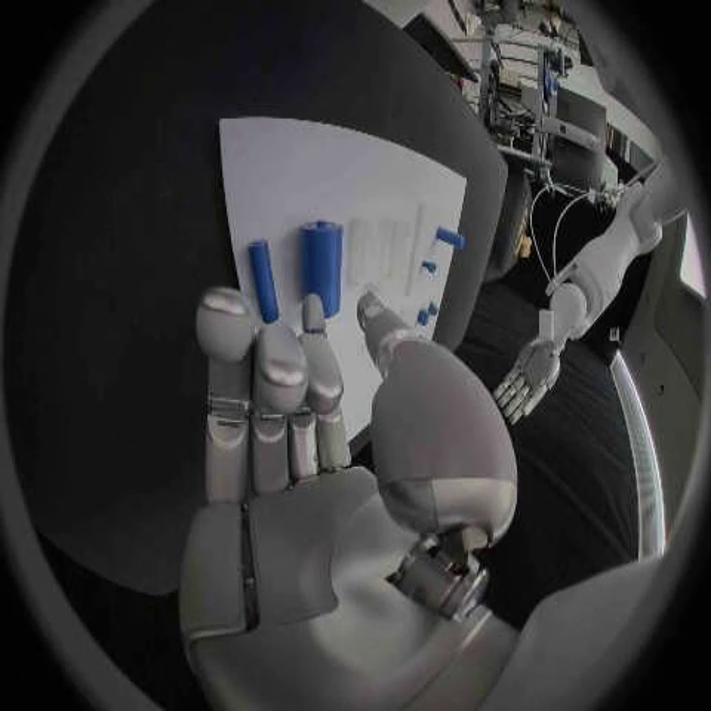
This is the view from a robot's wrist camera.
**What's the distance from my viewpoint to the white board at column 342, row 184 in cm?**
Looks like 14.4 centimeters.

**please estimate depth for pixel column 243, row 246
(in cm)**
The depth is 11.7 centimeters.

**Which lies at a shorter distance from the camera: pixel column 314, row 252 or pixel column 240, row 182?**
Pixel column 240, row 182 is closer.

